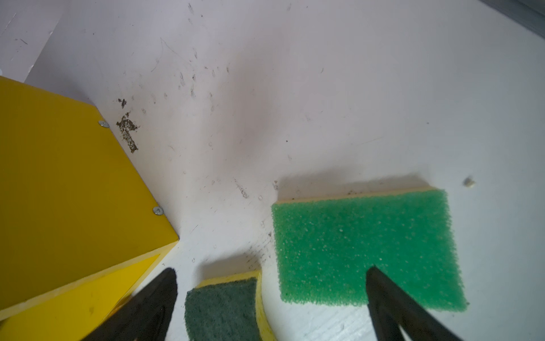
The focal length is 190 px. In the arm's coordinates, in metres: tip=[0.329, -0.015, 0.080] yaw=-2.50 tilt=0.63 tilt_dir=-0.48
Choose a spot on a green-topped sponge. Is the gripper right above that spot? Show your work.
Green-topped sponge: pixel (368, 251)
Going straight down, the gripper lands at: (293, 246)
Error right in the picture: about 0.052 m
Error up in the picture: about 0.001 m
Picture right, in the arm's axes = (cos(yaw), sin(yaw)) = (cos(-2.50), sin(-2.50)) = (-0.801, -0.598)
Picture up, in the arm's axes = (-sin(yaw), cos(yaw)) = (0.598, -0.801)
Move = error right * picture right + error up * picture up = 0.052 * (-0.801, -0.598) + 0.001 * (0.598, -0.801) = (-0.041, -0.032) m
Goal = tip + move = (0.329, -0.015) + (-0.041, -0.032) = (0.288, -0.047) m
Distance to move = sqrt((-0.041)^2 + (-0.032)^2) = 0.052 m
Lined up (within 0.02 m)? 0.052 >= 0.02, so no
